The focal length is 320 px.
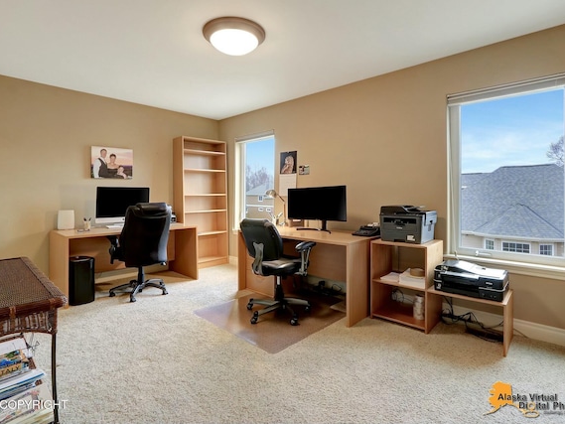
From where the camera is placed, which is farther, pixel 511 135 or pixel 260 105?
pixel 260 105

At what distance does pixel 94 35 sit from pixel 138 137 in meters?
2.04

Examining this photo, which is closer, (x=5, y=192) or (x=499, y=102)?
(x=499, y=102)

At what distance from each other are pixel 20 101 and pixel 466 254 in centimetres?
492

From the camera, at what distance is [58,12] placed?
2.20m

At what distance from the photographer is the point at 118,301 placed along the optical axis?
3476mm

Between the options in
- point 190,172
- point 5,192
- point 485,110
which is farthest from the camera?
point 190,172

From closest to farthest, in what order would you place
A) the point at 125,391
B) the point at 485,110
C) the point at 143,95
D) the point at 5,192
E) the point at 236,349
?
the point at 125,391 < the point at 236,349 < the point at 485,110 < the point at 5,192 < the point at 143,95

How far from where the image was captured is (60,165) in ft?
12.4

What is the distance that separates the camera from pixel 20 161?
350cm

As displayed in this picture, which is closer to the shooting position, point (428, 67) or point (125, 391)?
point (125, 391)

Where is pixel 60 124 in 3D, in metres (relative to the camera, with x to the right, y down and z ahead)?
(-2.68, -1.05, 3.75)

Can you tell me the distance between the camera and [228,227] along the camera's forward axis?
5301mm

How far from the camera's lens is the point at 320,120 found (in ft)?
12.9

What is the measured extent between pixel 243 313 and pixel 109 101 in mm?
3278

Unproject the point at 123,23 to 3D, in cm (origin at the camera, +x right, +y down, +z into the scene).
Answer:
(-120, -142, 236)

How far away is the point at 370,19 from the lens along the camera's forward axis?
7.68 feet

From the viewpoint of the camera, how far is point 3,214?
3.40 meters

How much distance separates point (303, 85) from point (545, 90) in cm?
225

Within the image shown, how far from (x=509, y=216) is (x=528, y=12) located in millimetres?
1544

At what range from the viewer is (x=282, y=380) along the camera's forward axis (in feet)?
6.50

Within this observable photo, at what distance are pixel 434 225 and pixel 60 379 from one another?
10.3 ft

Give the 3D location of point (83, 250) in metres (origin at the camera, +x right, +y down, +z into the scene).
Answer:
(-2.52, 0.49, 3.96)
